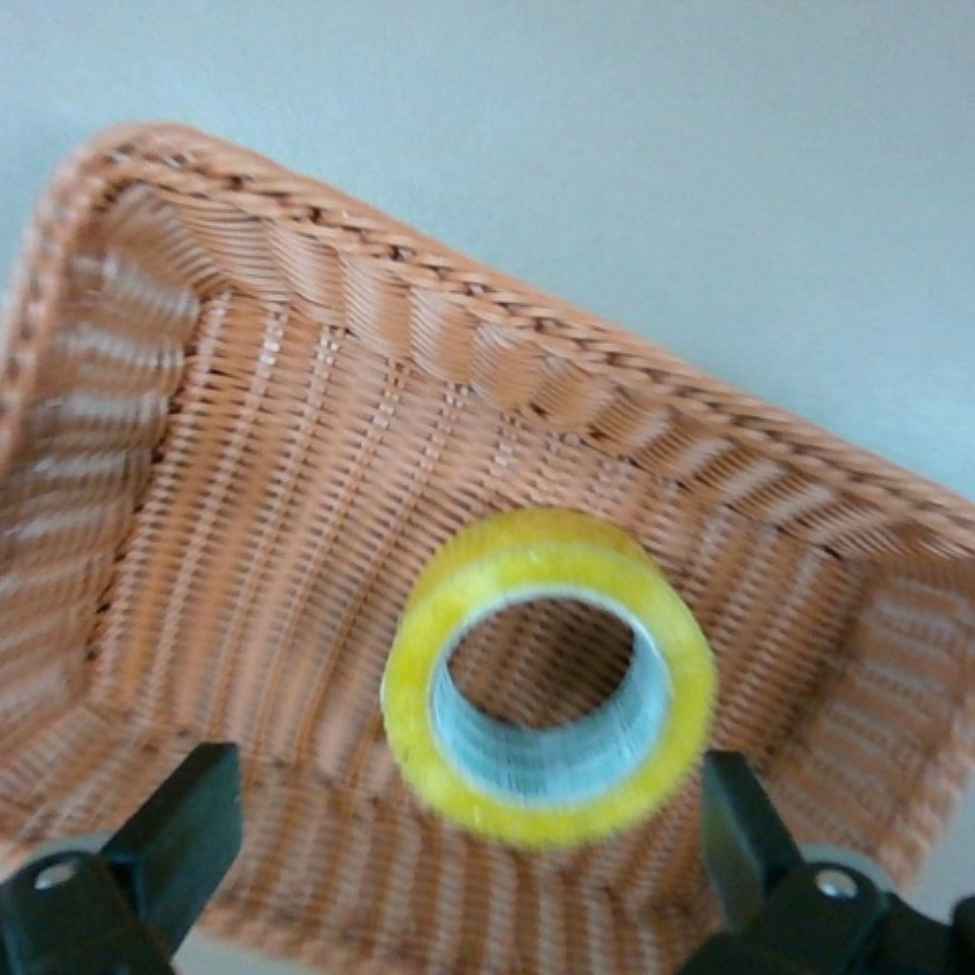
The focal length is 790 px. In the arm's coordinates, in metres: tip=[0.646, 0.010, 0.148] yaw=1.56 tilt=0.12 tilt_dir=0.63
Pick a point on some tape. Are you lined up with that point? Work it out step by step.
Tape: pixel (571, 783)
Where the gripper would land: (468, 631)
Offset right in the picture ≈ 0.035 m
Offset up in the picture ≈ -0.065 m
Picture right, in the arm's axes = (cos(yaw), sin(yaw)) = (cos(1.56), sin(1.56)) = (0.011, 1.000)
Picture up, in the arm's axes = (-sin(yaw), cos(yaw)) = (-1.000, 0.011)
Move = offset right × picture right + offset up × picture up = 0.035 × (0.011, 1.000) + (-0.065) × (-1.000, 0.011) = (0.065, 0.034) m
New position = tip + move = (0.646, 0.010) + (0.065, 0.034) = (0.711, 0.044) m
Length of the move = √(0.065² + 0.034²) = 0.073 m
Lined up (within 0.02 m)? 0.073 ≥ 0.02, so no
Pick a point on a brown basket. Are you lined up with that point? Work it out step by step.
Brown basket: pixel (256, 395)
Where the gripper would land: (468, 631)
Offset right in the picture ≈ -0.074 m
Offset up in the picture ≈ 0.077 m
Picture right, in the arm's axes = (cos(yaw), sin(yaw)) = (cos(1.56), sin(1.56)) = (0.011, 1.000)
Picture up, in the arm's axes = (-sin(yaw), cos(yaw)) = (-1.000, 0.011)
Move = offset right × picture right + offset up × picture up = -0.074 × (0.011, 1.000) + 0.077 × (-1.000, 0.011) = (-0.078, -0.073) m
New position = tip + move = (0.646, 0.010) + (-0.078, -0.073) = (0.568, -0.063) m
Length of the move = √((-0.078)² + (-0.073)²) = 0.107 m
Lined up (within 0.02 m)? 0.107 ≥ 0.02, so no
